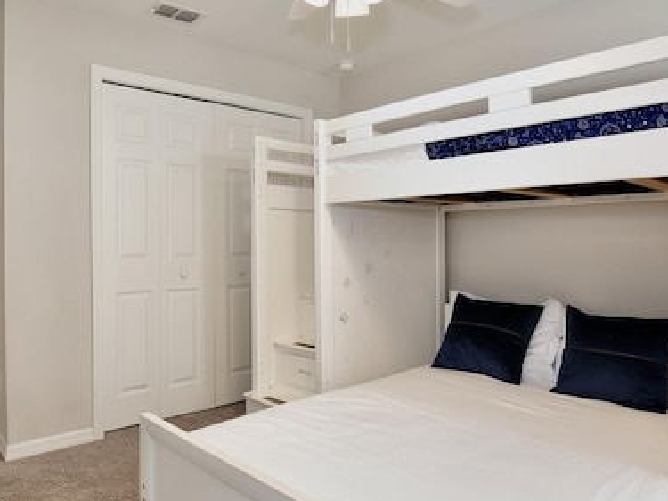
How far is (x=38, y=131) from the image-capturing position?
295 centimetres

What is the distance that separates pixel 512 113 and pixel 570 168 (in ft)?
0.99

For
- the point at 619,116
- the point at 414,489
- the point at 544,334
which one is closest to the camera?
the point at 414,489

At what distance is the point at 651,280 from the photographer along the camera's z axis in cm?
284

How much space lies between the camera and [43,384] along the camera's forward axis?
2.98 meters

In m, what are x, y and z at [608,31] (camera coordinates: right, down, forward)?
(1.45, -1.16, 2.95)

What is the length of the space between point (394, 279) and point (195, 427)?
5.03 ft

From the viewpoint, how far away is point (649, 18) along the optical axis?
2.81 metres

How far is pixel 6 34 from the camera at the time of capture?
2.83 metres

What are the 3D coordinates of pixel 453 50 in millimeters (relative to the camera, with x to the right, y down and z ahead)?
(777, -1312, 3611)

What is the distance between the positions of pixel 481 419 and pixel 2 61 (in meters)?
2.98

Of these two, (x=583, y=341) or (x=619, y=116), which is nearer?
(x=619, y=116)

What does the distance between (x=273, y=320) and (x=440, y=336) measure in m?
1.08

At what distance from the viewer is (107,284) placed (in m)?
3.24

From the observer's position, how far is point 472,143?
2.24m

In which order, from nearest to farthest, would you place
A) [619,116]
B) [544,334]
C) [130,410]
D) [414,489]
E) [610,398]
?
[414,489]
[619,116]
[610,398]
[544,334]
[130,410]

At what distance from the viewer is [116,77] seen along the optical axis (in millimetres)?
3227

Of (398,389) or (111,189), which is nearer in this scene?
(398,389)

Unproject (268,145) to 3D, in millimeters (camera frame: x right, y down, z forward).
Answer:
(-376, -595, 3072)

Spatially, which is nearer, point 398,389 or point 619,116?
point 619,116

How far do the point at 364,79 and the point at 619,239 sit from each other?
7.18 feet

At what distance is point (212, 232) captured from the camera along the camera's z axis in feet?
12.2

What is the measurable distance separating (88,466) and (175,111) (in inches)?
84.3
